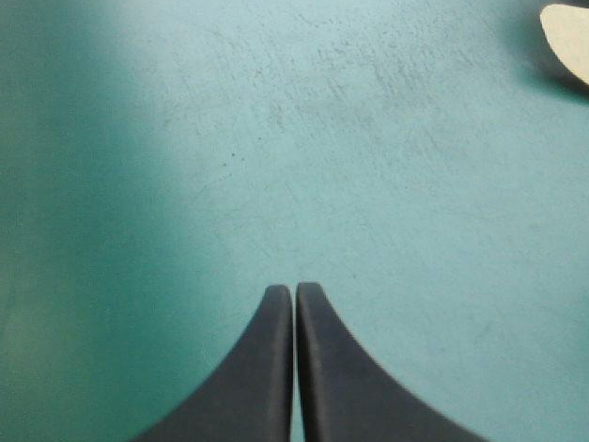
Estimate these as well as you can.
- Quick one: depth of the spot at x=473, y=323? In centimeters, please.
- That's 33 centimeters.
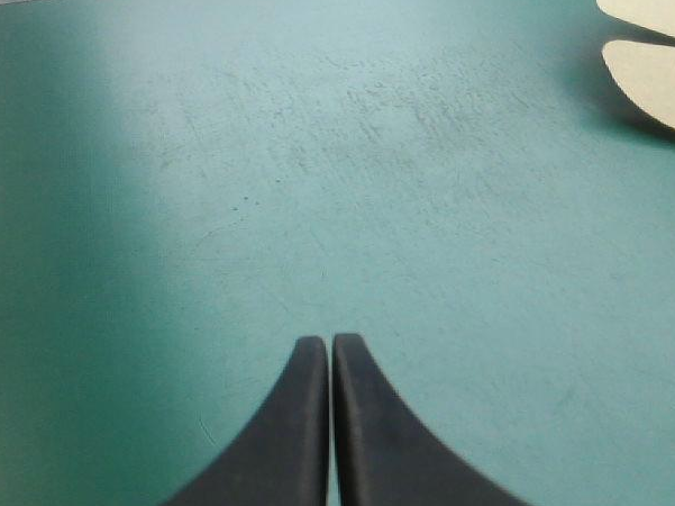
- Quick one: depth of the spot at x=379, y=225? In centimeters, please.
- That's 39 centimeters.
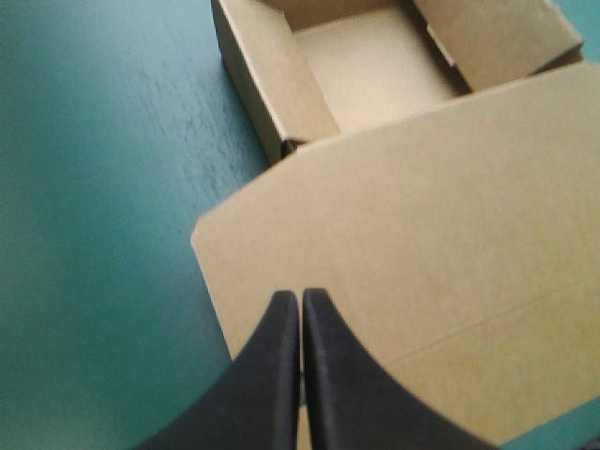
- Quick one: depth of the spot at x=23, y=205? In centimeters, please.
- That's 43 centimeters.
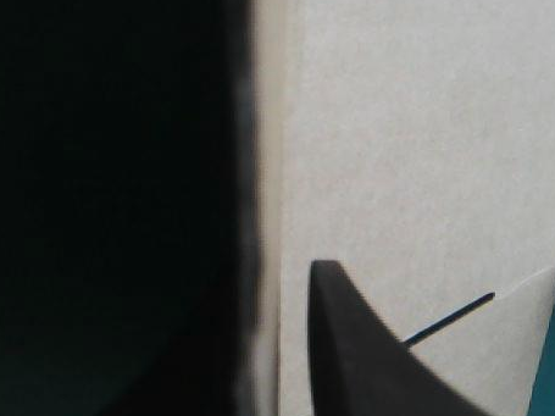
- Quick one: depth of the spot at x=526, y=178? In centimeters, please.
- That's 23 centimeters.
